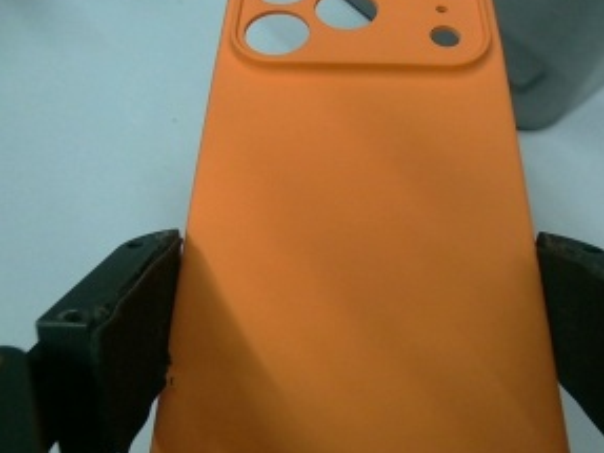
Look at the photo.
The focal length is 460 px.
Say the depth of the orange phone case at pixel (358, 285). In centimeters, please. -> 7.8
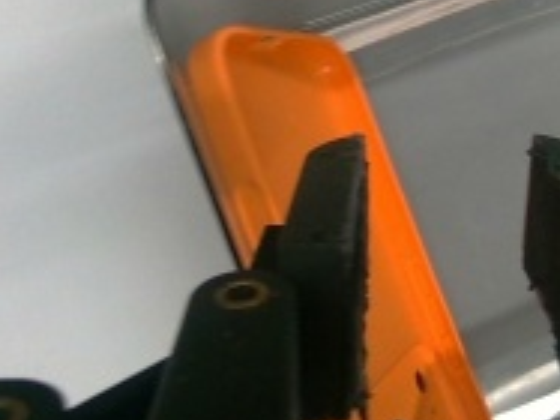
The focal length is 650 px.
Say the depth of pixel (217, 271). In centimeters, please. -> 23.2
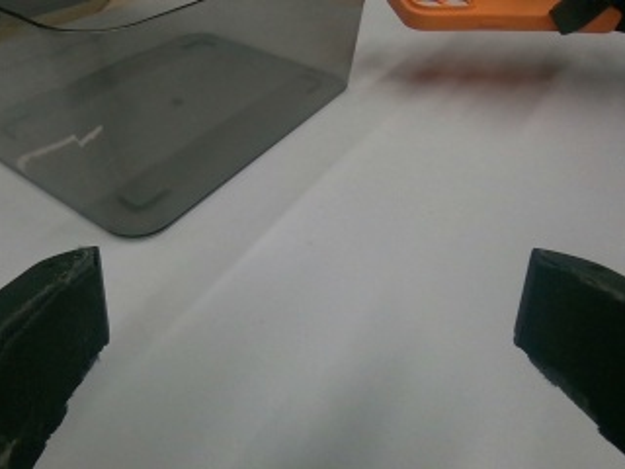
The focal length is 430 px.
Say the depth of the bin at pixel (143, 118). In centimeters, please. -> 16.2
